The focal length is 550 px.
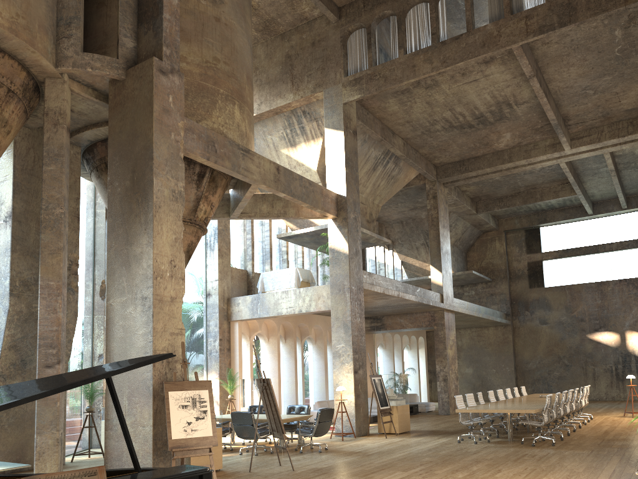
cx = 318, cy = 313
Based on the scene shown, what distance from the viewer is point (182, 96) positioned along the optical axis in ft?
28.9

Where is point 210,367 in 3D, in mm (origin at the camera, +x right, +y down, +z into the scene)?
(-3268, 1632, 16555)

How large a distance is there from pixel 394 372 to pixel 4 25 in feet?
68.8

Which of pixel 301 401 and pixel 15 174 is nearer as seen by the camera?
pixel 15 174

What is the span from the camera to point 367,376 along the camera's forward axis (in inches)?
952

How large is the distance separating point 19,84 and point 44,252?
8.50 ft

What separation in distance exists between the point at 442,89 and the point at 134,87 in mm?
9587

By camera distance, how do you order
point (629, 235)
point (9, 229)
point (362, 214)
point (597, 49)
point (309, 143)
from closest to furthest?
point (9, 229), point (597, 49), point (309, 143), point (362, 214), point (629, 235)

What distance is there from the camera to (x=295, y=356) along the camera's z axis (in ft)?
62.8

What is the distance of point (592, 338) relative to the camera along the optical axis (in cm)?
2607

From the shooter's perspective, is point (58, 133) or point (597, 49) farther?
point (597, 49)

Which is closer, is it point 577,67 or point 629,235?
point 577,67

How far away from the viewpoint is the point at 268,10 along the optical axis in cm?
1503

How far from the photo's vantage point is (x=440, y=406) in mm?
20076

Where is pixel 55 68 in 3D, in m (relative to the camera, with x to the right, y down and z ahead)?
(-4.04, -3.74, 8.38)

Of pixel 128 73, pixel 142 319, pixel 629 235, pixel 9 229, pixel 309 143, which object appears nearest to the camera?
pixel 142 319

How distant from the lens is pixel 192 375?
55759 millimetres

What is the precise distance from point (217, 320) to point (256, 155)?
6.25 m

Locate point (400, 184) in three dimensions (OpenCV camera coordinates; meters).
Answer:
(3.08, -4.85, 20.56)

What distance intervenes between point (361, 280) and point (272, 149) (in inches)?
218

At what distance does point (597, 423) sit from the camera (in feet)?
49.7

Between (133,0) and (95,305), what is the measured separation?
7159mm

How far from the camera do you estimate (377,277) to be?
1608cm
